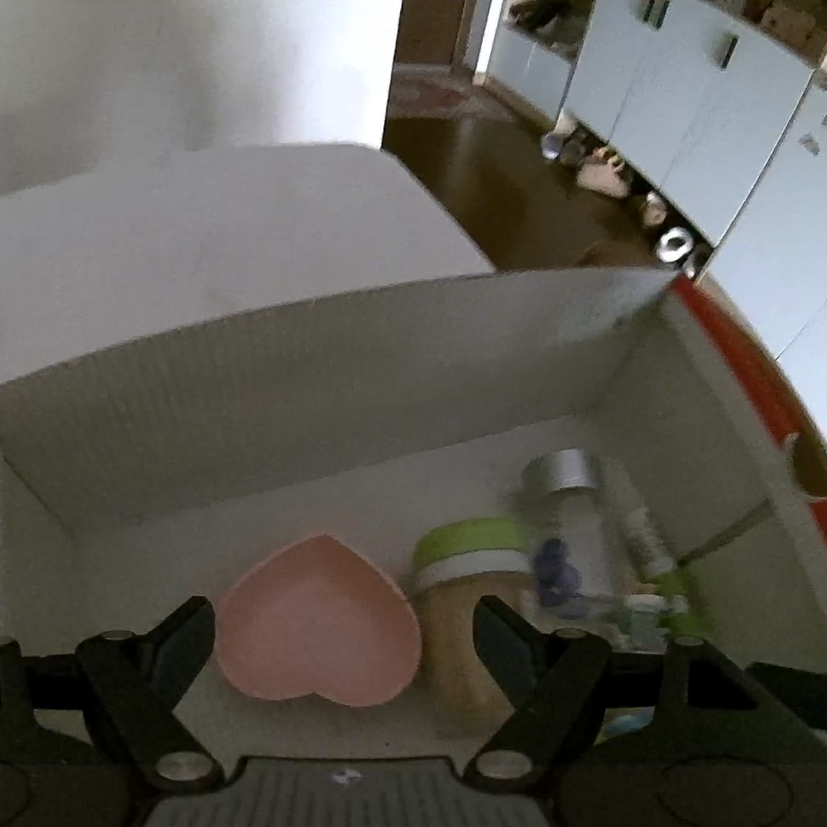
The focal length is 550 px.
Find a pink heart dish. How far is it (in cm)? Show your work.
Position in the image: (312, 619)
Endpoints: (314, 693), (327, 535)
Size in the image = √((327 − 314)² + (693 − 535)²) = 159 px
Physical size ≈ 6.0 cm
Depth = focal length × physical size ÷ size in the image = 550 × 6.0 ÷ 159 = 20.8 cm
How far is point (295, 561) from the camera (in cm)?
20.4
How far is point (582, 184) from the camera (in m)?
1.731
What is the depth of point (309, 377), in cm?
18.7
